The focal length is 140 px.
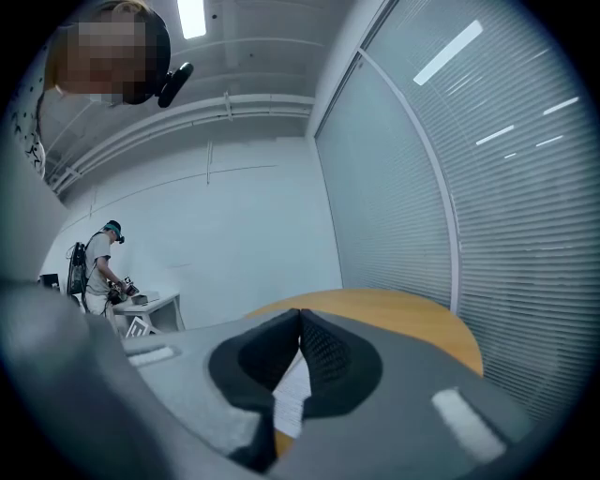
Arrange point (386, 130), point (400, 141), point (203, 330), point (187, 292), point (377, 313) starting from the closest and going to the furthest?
point (203, 330) → point (377, 313) → point (400, 141) → point (386, 130) → point (187, 292)

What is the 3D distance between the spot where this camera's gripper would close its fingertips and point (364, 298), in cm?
77.7

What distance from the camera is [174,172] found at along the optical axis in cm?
142.3

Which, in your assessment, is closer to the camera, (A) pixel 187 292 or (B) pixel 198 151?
(A) pixel 187 292

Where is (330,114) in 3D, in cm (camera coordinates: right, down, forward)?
(29.9, -127.0, 117.2)

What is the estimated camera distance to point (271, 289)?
1.490m

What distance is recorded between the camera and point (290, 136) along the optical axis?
185.2 cm

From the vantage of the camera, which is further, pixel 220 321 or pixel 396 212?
pixel 220 321

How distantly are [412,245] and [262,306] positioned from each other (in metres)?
1.484

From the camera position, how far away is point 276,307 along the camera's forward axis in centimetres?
81.1

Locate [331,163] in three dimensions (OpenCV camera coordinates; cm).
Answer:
(31.4, -77.9, 136.5)

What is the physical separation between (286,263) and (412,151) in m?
1.446

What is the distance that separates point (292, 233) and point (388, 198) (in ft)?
3.523

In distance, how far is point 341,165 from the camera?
1.198m

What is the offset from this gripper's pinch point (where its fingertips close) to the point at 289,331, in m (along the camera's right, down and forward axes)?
(-0.002, 0.018, -0.010)

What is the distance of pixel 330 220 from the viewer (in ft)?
5.011

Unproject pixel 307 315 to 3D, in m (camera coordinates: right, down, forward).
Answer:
(0.004, 0.058, 0.099)

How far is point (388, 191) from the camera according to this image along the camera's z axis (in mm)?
766

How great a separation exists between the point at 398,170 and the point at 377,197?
9.26 inches

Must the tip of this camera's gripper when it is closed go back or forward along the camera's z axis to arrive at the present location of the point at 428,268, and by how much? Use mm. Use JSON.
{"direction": "forward", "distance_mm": 457}

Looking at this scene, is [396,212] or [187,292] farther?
[187,292]

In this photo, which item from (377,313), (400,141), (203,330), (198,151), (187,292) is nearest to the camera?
(203,330)

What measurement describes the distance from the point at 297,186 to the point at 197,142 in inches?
64.25

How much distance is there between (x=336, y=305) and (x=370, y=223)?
2.028 feet

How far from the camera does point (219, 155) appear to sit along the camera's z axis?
1595 mm

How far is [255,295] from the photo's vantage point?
1451 millimetres

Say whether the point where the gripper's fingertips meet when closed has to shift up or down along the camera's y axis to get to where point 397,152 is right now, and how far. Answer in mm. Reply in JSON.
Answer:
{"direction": "up", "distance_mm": 534}
